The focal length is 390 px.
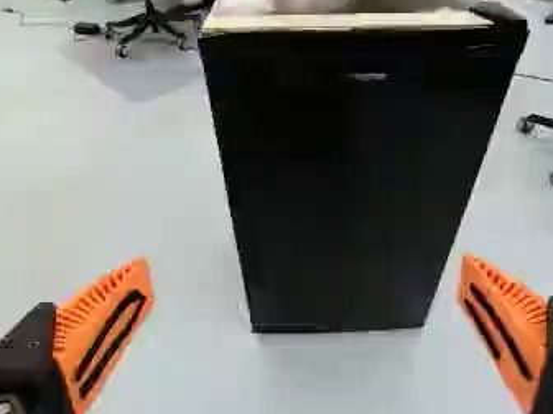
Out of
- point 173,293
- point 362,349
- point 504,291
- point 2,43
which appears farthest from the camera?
point 2,43

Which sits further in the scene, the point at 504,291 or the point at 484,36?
the point at 484,36

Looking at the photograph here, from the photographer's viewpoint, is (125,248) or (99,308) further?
(125,248)

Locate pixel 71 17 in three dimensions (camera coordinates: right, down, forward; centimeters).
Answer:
(-169.4, -158.0, 326.9)

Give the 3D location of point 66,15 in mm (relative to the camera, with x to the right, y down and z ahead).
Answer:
(-1756, -1613, 3310)

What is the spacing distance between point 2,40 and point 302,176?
10.797ft

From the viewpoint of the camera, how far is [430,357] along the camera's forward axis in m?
0.991

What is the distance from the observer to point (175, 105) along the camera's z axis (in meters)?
2.029

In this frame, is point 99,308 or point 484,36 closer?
point 99,308

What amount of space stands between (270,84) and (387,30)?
18.7cm

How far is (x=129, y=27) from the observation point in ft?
9.245

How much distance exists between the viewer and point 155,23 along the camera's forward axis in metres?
2.623

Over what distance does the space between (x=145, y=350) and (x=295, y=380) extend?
396 millimetres

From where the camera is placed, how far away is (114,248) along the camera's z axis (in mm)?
1334

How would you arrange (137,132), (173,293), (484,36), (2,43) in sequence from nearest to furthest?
(484,36) < (173,293) < (137,132) < (2,43)

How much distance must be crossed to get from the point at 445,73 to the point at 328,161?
0.767ft

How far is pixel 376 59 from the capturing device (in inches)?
21.57

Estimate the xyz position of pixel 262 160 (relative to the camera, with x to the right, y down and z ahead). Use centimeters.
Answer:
(-2.3, -8.2, 67.8)

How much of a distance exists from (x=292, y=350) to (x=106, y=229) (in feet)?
2.572

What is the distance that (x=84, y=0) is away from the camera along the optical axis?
11.842ft

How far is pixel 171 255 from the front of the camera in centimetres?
129.5

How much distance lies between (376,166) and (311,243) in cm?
23.3

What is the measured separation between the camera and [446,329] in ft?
3.416
